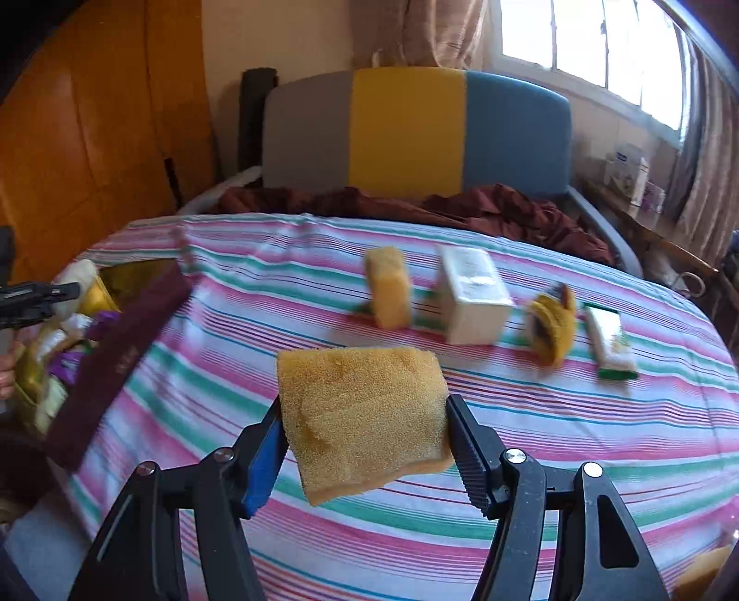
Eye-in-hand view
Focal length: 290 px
Ranking the surface at <375, 271> and the surface at <456, 95> by depth, the farther comes out as the surface at <456, 95>.
Ranking the surface at <353, 354> and the surface at <576, 176> by depth, the farther comes out as the surface at <576, 176>.
Ranking the surface at <429, 545> and the surface at <245, 515> by depth, the farther comes out as the surface at <429, 545>.
The depth of the surface at <554, 180> is 687 mm.
